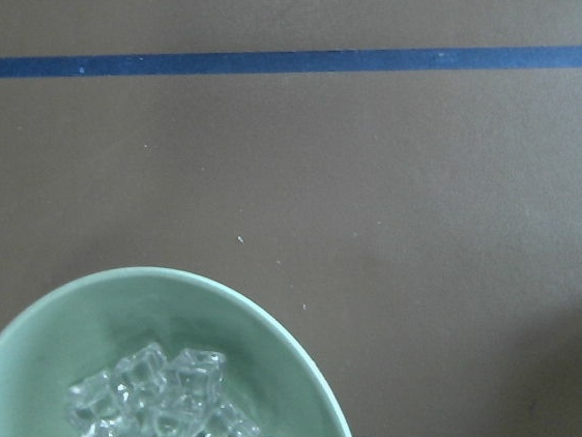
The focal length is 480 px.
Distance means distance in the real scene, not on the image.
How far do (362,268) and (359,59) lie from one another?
0.095 meters

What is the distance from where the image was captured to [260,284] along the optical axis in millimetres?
206

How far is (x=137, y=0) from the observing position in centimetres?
22.3

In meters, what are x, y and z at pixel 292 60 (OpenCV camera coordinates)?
(0.001, -0.072, 0.218)

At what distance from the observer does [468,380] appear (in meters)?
0.201

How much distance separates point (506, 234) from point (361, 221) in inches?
2.45

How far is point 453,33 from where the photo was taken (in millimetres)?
219

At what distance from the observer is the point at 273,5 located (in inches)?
8.73

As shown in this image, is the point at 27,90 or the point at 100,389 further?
the point at 27,90

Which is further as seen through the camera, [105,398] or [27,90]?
[27,90]

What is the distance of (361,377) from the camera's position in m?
0.202

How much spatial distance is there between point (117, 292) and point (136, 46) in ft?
0.376

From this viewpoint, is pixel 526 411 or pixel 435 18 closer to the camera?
pixel 526 411

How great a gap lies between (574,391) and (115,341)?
7.42 inches

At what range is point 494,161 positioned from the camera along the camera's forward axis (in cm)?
21.2

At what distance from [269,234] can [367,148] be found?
0.189ft

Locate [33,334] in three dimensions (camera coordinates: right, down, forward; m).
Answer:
(-0.099, 0.045, 0.182)

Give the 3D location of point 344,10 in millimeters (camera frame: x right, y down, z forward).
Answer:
(25, -96, 221)

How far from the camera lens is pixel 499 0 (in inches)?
8.71

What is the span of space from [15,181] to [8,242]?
0.028 meters

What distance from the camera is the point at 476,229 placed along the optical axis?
0.209 metres
